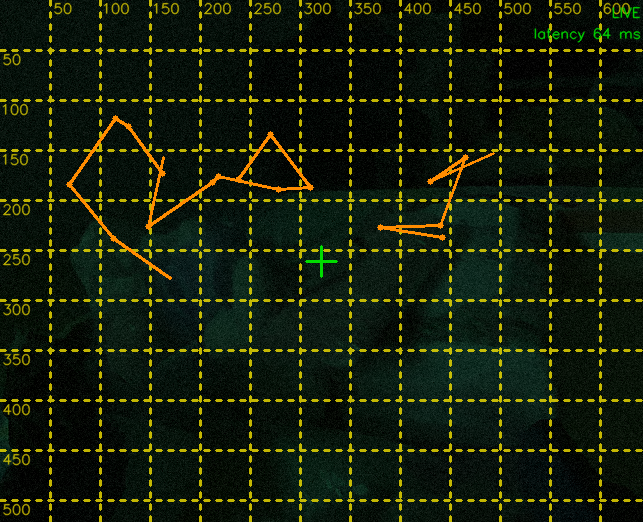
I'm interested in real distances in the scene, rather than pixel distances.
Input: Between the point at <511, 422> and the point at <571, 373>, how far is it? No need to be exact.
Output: 61 millimeters
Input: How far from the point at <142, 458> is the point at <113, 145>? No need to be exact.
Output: 530 millimeters
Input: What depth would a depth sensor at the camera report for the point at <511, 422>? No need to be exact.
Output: 205 millimeters
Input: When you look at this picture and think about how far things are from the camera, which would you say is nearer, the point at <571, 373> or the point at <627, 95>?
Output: the point at <571, 373>
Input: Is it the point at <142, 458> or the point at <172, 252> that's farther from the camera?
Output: the point at <172, 252>
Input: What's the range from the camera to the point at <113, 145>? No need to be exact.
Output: 639 millimeters
